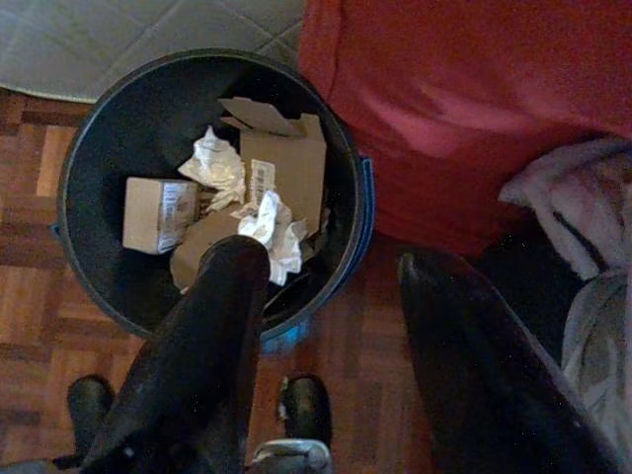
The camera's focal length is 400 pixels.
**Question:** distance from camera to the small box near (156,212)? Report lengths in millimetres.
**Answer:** 458 millimetres.

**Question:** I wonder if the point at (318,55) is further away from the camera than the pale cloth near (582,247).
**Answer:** No.

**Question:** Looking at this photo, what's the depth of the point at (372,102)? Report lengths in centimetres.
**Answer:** 30.0 centimetres.

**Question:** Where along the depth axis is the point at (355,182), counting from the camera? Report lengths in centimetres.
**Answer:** 37.9 centimetres.

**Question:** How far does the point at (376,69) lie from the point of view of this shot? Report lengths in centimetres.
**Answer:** 25.3 centimetres.

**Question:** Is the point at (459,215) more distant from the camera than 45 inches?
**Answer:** No.

